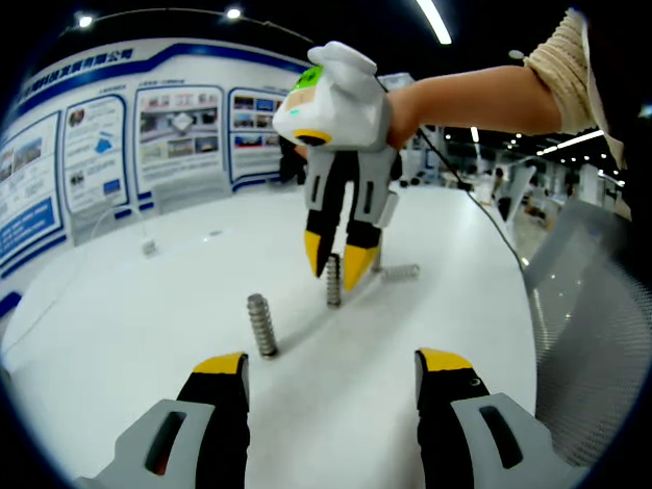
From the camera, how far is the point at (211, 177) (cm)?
101.3 cm
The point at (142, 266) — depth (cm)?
30.8 cm
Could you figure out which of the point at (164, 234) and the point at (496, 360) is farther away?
the point at (164, 234)
